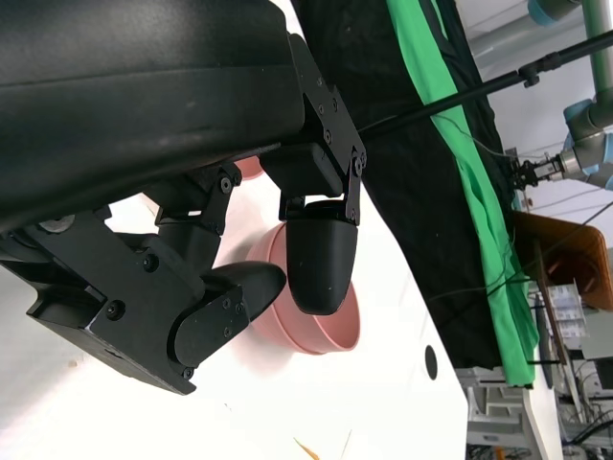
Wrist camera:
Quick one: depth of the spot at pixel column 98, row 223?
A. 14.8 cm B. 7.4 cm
B. 7.4 cm
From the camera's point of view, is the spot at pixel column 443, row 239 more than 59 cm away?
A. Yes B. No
A. Yes
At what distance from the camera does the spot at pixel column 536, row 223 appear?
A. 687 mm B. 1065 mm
B. 1065 mm
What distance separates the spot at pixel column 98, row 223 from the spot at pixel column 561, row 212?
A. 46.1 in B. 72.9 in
B. 72.9 in
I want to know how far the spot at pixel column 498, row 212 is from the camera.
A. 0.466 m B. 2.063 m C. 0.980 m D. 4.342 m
C. 0.980 m
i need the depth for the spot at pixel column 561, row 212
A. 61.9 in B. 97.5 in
A. 61.9 in
